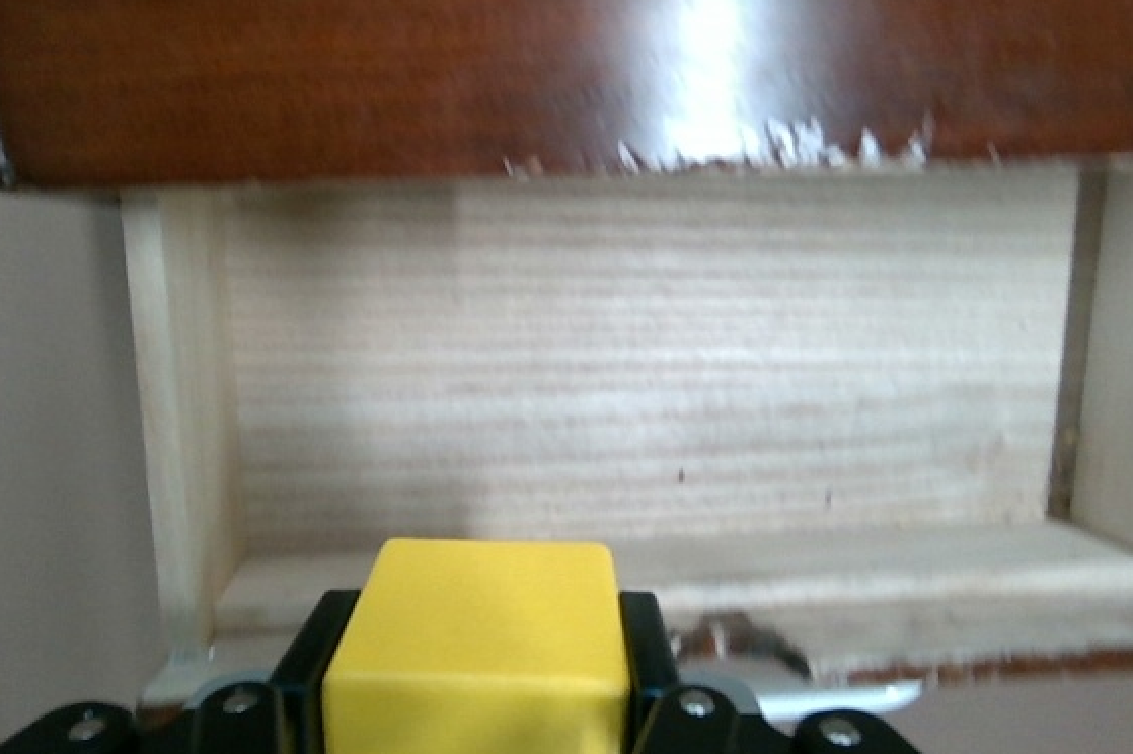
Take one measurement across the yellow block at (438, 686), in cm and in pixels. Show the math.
True size ≈ 4.8 cm
Opposite edges: (323, 686), (629, 686)
Size in pixels = 629 - 323 = 306 px
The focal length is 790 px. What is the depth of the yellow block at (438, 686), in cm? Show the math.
Distance = focal length × true size / size in pixels = 790 × 4.8 / 306 = 12.4 cm
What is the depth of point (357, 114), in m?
0.168
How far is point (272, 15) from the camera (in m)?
0.164
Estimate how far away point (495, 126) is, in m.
0.170
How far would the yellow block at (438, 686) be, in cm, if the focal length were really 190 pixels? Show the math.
Distance = focal length × true size / size in pixels = 190 × 4.8 / 306 = 3.0 cm
